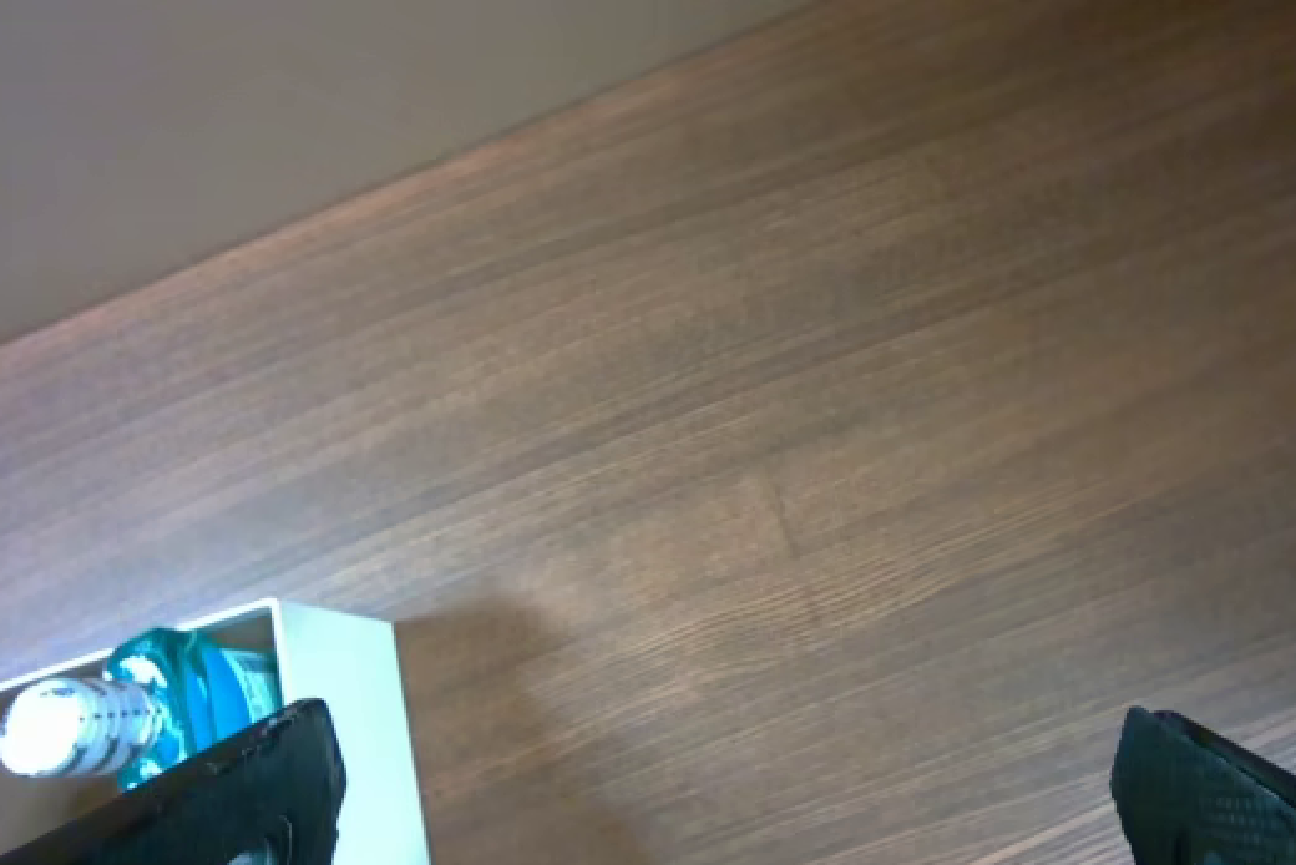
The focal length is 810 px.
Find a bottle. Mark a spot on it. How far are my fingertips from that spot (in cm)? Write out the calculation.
Where the fingertips would meet: pixel (745, 743), depth ≈ 9.5 cm
Bottle: pixel (183, 694), depth ≈ 31.0 cm
Ahead = object depth - fingertip depth = 31.0 - 9.5 = 21.5 cm
Right of the fingertips ≈ -21.8 cm
Down from the fingertips ≈ 6.1 cm
Distance = √(ahead² + right² + down²) = √(21.5² + (-21.8)² + 6.1²) = 31.2 cm
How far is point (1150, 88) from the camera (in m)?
0.507
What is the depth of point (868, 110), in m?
0.522
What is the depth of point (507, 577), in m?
0.445
